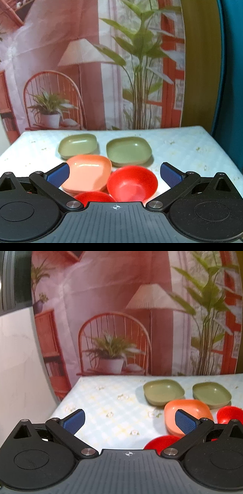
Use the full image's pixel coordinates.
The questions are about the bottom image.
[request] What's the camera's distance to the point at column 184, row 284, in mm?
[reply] 471 mm
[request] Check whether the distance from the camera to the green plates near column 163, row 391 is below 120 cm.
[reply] yep
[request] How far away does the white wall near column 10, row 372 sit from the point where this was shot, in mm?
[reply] 687 mm
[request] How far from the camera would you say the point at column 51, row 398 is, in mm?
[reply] 1003 mm
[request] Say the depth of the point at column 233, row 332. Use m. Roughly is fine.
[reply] 0.51 m
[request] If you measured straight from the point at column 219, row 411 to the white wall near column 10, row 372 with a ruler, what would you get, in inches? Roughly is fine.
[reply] 42 in
